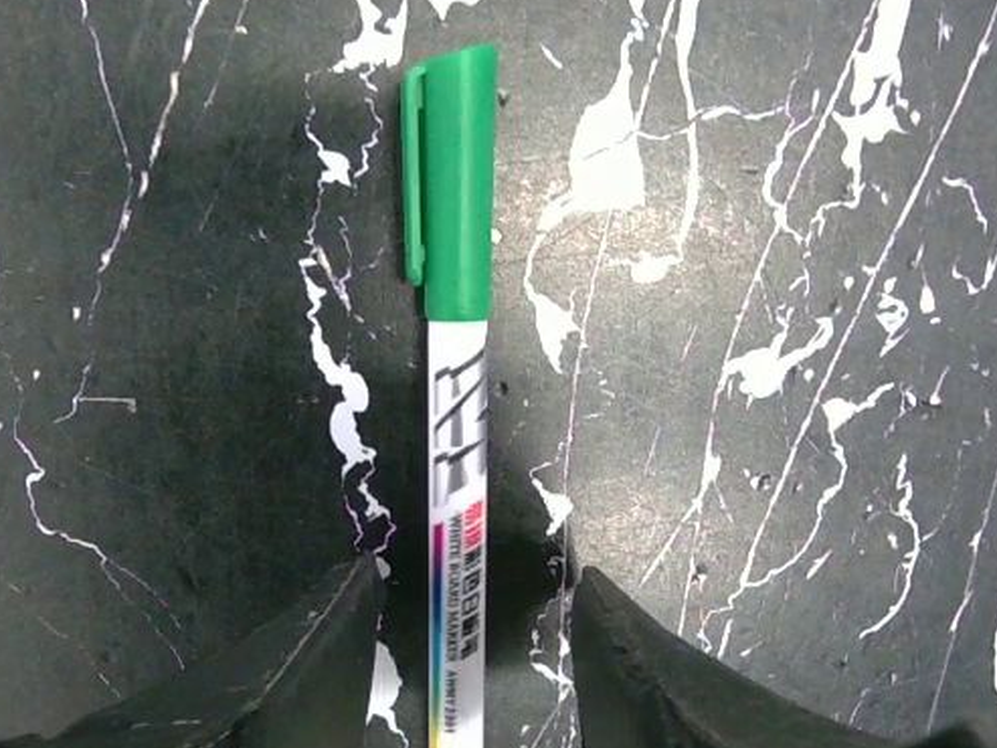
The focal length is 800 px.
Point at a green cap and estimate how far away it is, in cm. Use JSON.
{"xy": [449, 91], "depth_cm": 11.5}
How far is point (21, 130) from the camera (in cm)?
12.2
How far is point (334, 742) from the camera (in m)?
0.11
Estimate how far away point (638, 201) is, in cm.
13.6
